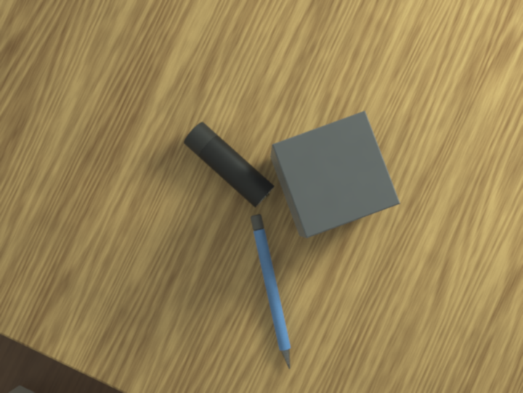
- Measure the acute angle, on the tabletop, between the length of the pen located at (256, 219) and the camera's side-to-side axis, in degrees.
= 78
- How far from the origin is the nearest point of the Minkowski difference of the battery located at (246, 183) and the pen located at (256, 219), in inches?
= 0.2
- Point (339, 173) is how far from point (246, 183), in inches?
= 2.8
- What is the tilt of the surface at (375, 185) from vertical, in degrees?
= 90
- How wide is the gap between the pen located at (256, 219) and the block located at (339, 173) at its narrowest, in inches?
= 0.8
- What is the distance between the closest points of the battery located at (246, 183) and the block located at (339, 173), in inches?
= 0.2
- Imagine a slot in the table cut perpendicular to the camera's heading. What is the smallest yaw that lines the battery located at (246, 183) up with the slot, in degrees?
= 42
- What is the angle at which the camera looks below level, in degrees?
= 87
